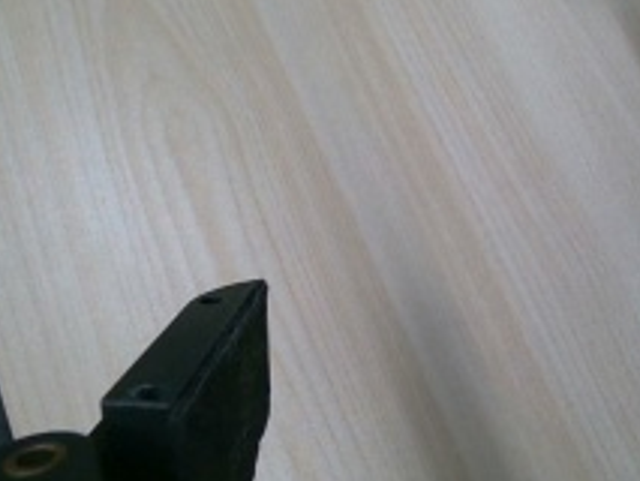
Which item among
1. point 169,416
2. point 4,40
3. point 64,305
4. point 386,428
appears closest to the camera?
point 169,416

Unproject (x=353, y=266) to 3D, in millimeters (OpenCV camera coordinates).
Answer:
(9, 7, 176)

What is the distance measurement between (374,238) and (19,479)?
122 mm

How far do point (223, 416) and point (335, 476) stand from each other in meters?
0.09

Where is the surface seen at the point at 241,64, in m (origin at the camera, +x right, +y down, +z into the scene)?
(-0.022, -0.051, 0.199)

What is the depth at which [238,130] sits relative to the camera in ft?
0.63

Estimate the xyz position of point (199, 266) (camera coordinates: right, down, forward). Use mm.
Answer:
(-32, 7, 184)

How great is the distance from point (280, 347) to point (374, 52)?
0.09 m

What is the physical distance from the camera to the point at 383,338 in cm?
17.0

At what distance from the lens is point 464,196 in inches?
6.95

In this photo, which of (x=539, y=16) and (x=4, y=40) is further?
(x=4, y=40)

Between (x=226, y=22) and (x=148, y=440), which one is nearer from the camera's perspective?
(x=148, y=440)

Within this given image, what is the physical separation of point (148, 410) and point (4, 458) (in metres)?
0.01

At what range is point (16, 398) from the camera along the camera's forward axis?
181mm

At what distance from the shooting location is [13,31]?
215 millimetres

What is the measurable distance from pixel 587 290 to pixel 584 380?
0.077 feet

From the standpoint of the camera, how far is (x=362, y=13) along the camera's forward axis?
19.8cm

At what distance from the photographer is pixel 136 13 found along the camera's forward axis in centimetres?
21.0

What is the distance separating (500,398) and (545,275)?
0.04m

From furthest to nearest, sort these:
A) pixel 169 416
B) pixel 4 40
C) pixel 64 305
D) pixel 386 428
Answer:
pixel 4 40, pixel 64 305, pixel 386 428, pixel 169 416

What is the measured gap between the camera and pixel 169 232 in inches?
7.40

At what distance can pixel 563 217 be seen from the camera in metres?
0.17

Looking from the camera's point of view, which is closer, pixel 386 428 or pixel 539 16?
pixel 386 428
